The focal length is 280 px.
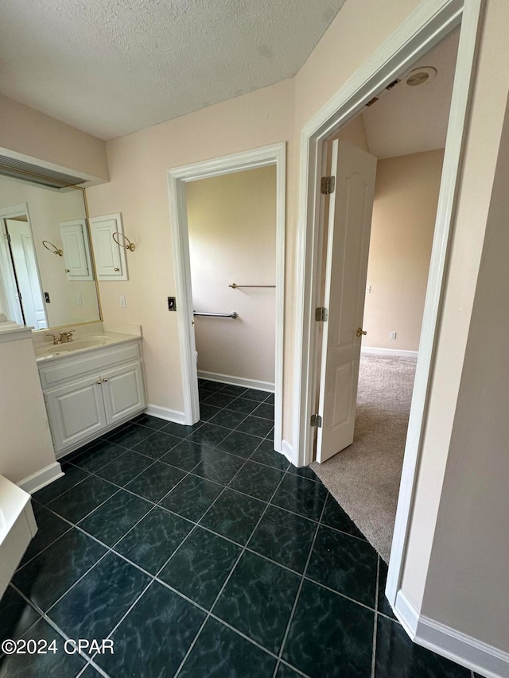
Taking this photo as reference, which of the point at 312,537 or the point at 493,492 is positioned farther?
the point at 312,537

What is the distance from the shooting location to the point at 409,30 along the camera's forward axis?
846 mm

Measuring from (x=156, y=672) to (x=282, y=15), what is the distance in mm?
2679

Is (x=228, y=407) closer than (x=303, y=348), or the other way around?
(x=303, y=348)

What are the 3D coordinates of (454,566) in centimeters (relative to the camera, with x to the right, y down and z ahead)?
(68, 77, 95)

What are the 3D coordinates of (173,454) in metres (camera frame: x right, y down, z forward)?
(-0.63, 0.90, 2.19)

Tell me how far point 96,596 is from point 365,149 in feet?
12.8

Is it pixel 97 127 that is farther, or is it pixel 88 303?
pixel 88 303

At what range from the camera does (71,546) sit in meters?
1.44

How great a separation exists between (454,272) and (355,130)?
6.97 feet

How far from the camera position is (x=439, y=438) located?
898 mm

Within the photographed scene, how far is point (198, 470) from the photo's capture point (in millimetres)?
2002

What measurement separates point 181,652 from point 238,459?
112cm

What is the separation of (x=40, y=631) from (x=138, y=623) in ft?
1.26

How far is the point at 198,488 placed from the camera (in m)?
1.83

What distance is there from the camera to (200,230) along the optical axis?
3.34 metres

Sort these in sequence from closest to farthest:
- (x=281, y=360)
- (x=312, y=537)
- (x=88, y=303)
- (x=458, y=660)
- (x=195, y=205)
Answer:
(x=458, y=660)
(x=312, y=537)
(x=281, y=360)
(x=88, y=303)
(x=195, y=205)

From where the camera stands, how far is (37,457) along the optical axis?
183 cm

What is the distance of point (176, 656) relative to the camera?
1020mm

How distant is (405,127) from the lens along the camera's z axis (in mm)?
2789

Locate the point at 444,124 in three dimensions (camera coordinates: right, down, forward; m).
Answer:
(1.86, -2.10, 2.73)

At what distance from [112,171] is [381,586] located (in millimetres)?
3344

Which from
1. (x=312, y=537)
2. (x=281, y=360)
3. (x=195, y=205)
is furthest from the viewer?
(x=195, y=205)
